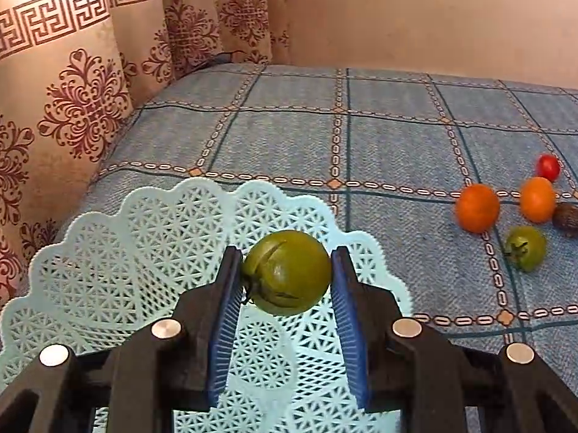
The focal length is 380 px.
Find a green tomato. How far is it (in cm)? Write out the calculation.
Position in the image: (286, 270)
Edge pixels: (255, 303), (318, 241)
Span in pixels = √((318 - 255)² + (303 - 241)²) = 88 px
Real span ≈ 2.7 cm
Depth = focal length · real span / span in pixels = 380 · 2.7 / 88 = 11.7 cm
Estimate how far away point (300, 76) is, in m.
0.53
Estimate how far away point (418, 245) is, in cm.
26.3
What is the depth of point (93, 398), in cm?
6.3
